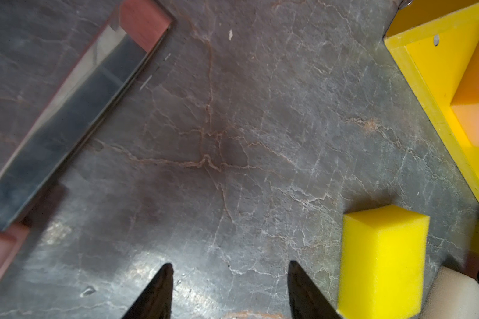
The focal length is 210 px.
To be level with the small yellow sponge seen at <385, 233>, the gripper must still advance 5.2 cm.
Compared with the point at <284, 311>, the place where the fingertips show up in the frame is higher.
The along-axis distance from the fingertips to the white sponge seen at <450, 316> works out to 6.5 cm.
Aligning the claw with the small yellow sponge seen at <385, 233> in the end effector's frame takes 11.9 cm right and 3.0 cm down.
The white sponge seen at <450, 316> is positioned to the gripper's right.
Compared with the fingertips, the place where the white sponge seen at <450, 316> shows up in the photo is lower.
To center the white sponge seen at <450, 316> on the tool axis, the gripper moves 24.7 cm right and 16.4 cm down.
